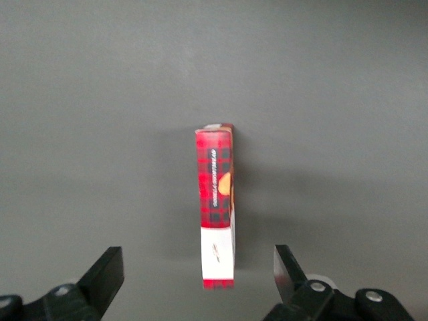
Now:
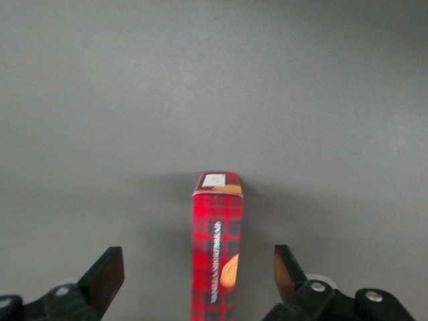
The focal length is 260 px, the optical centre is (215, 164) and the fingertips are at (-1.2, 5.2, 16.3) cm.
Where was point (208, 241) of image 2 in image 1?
[208, 164]
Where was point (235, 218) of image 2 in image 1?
[225, 146]
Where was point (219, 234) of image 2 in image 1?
[215, 157]
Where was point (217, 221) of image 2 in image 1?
[212, 148]
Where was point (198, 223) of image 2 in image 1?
[200, 152]
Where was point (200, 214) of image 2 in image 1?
[201, 145]
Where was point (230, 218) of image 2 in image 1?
[222, 146]
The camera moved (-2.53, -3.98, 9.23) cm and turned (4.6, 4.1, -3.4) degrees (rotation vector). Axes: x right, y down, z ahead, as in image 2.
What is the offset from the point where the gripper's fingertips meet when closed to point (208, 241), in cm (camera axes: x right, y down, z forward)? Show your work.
Same point in image 1: (208, 164)
Lens distortion: small
With the camera's turn undone = (208, 164) rotated by (-4.6, -4.1, 3.4) degrees = (189, 184)
Parallax in y = 184 - 241 = -57 px
Pixels from centre = 184 - 164 = 20 px
Depth = (focal length * move down - pixels from centre * move ahead) / parallax = (260 * (-3.98) - 20 * 9.23) / (-57) = (-1034.8 - 184.6) / (-57) = -1219.4 / (-57) = 21.4 cm
Right of the camera = (x - centre x) * depth / focal length = (208 - 215) * 21.4 / 260 = -0.6 cm
Down from the camera = (y - centre y) * depth / focal length = (241 - 164) * 21.4 / 260 = 6.3 cm
Offset = (right, down, depth) - fingertips = (-0.6, 6.3, 21.4) - (-1.2, 5.2, 16.3) = (0.6, 1.1, 5.1) cm
Is that point where the fingertips would close? no
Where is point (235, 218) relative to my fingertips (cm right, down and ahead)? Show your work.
Same point in image 1: (225, 146)
Lens distortion: small
With the camera's turn undone = (225, 146) rotated by (-4.6, -4.1, 3.4) degrees = (207, 167)
Parallax in y = 167 - 218 = -51 px
Pixels from centre = 167 - 164 = 3 px
Depth = (focal length * move down - pixels from centre * move ahead) / parallax = (260 * (-3.98) - 3 * 9.23) / (-51) = (-1034.8 - 27.69) / (-51) = -1062.49 / (-51) = 20.8 cm
Right of the camera = (x - centre x) * depth / focal length = (235 - 215) * 20.8 / 260 = 1.6 cm
Down from the camera = (y - centre y) * depth / focal length = (218 - 164) * 20.8 / 260 = 4.3 cm
Offset = (right, down, depth) - fingertips = (1.6, 4.3, 20.8) - (-1.2, 5.2, 16.3) = (2.8, -0.9, 4.5) cm
Is that point where the fingertips would close? no
